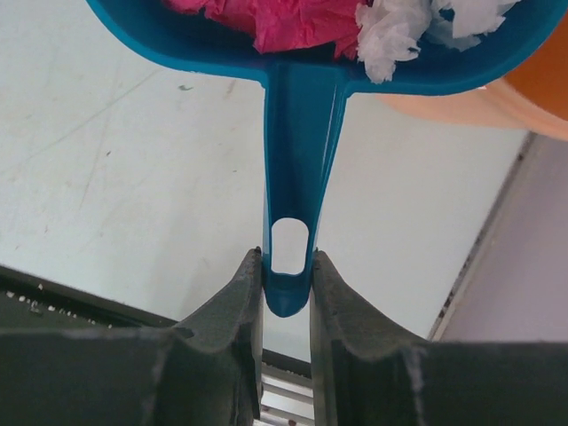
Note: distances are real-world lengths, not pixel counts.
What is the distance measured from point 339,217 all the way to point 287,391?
227mm

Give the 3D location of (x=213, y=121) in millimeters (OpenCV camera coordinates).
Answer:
(-73, -96, 400)

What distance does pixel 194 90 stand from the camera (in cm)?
39.3

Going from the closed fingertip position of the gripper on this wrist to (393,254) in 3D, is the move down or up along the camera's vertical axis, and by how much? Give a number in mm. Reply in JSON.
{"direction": "down", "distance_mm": 31}

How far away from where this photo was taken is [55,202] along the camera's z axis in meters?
0.41

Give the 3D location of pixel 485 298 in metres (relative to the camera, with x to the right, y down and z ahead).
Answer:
(0.237, 0.101, 0.442)

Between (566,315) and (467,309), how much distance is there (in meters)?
0.11

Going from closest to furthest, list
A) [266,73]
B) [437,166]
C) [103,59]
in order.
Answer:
[266,73] → [103,59] → [437,166]

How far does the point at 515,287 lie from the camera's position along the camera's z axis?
416mm

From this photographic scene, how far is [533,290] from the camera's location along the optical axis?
39.4 centimetres

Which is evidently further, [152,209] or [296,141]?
[152,209]

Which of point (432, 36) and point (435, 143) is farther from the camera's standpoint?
point (435, 143)

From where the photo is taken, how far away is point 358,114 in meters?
0.40

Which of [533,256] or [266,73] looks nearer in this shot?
[266,73]

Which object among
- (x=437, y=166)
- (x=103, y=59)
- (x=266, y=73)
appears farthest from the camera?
(x=437, y=166)

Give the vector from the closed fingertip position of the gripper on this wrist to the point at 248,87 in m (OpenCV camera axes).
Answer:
(-0.038, -0.146, 0.245)

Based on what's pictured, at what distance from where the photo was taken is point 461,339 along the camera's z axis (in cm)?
45.1

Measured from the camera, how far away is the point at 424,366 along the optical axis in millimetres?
32

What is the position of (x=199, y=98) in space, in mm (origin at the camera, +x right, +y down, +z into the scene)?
(-87, -117, 395)

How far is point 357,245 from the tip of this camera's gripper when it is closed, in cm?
29.7

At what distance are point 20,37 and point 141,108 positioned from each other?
13.0cm

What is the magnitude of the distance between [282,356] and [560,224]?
13.44 inches

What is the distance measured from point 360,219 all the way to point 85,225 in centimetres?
30.2

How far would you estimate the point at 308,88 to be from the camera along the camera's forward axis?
0.10m

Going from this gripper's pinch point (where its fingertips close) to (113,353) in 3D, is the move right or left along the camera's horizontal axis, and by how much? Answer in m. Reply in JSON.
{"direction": "left", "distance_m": 0.017}

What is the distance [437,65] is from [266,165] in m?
0.05

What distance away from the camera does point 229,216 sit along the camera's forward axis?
42.3 centimetres
